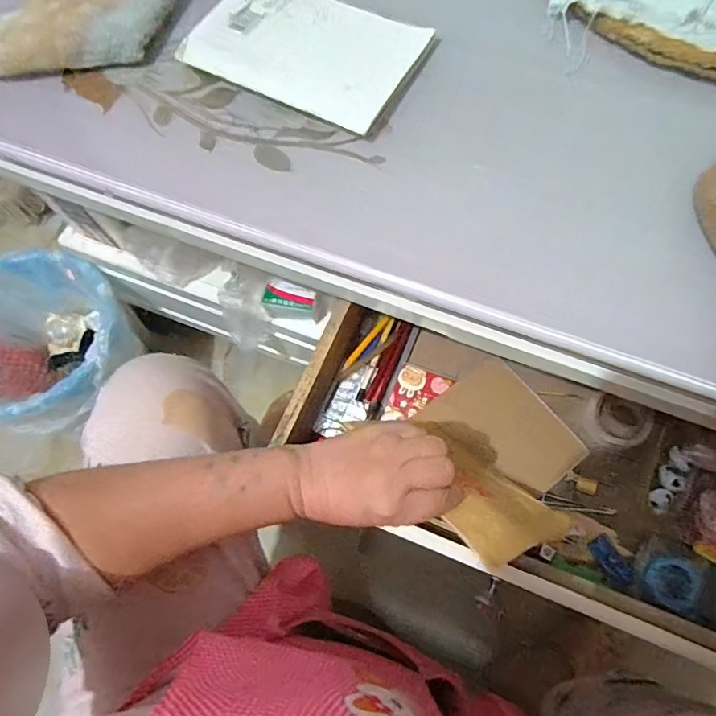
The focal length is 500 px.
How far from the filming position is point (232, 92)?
1.530ft

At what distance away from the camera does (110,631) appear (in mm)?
386

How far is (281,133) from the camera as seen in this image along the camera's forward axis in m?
0.45

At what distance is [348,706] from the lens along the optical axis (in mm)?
240

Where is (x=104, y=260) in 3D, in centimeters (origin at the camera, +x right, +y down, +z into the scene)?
(-35.4, -13.7, 73.2)

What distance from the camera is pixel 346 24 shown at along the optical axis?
472 mm

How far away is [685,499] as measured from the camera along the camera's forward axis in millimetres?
474

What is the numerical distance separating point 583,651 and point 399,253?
58.1 cm

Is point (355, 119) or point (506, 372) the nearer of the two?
point (355, 119)

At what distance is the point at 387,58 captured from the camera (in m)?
0.45

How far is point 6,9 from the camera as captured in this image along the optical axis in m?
0.50

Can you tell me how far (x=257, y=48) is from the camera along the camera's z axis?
0.47 meters

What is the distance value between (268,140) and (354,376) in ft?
0.81

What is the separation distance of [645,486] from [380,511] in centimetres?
32.1

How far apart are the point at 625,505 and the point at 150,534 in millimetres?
436

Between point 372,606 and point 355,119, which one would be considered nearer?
point 355,119

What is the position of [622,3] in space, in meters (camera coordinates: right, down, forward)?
(0.238, -0.317, 0.440)

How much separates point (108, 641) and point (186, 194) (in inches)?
15.76

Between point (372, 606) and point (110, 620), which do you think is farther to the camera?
point (372, 606)

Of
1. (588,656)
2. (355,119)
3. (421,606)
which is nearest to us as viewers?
(355,119)

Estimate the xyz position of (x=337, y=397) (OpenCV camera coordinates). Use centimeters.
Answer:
(-2.1, 4.3, 54.3)

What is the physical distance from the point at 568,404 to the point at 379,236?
0.28m

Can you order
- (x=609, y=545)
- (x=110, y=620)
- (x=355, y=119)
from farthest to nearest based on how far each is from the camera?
(x=609, y=545)
(x=355, y=119)
(x=110, y=620)
